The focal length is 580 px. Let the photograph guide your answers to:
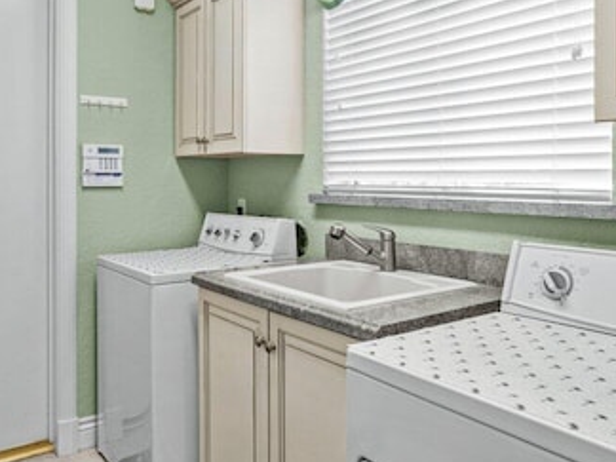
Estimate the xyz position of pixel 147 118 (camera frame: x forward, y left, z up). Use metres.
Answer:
(2.73, 0.78, 0.54)

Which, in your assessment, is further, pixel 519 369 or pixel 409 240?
pixel 409 240

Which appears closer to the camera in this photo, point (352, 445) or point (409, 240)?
point (352, 445)

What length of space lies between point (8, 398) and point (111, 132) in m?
1.24

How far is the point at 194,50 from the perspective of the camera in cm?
260

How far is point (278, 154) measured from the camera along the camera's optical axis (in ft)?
8.23

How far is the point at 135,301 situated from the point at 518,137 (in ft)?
4.72

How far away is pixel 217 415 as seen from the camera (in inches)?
76.6

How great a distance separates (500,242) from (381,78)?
77 cm

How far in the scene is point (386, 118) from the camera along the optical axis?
2141 millimetres

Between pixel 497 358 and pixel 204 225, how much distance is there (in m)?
1.93

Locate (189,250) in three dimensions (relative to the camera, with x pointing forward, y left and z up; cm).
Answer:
(276, 57, -8)

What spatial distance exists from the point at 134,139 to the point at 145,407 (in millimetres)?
1235

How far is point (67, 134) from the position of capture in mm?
2477

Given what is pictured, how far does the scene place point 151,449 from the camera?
209cm

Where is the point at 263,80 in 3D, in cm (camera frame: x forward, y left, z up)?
(233, 19, 62)

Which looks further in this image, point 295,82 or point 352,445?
point 295,82

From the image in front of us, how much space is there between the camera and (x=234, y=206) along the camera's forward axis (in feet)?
9.74

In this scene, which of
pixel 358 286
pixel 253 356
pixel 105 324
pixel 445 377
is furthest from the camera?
pixel 105 324

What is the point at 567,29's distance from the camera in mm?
1582

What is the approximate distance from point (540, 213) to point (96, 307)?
1930 millimetres

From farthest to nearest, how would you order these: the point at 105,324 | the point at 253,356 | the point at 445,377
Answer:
the point at 105,324, the point at 253,356, the point at 445,377

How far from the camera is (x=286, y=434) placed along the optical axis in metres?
1.63
